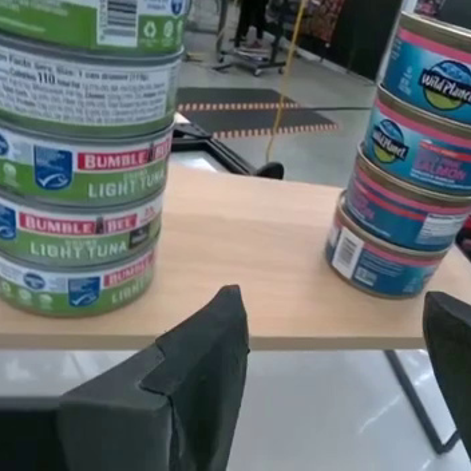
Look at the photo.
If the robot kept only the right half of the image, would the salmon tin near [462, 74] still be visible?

yes

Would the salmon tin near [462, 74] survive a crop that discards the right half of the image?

no

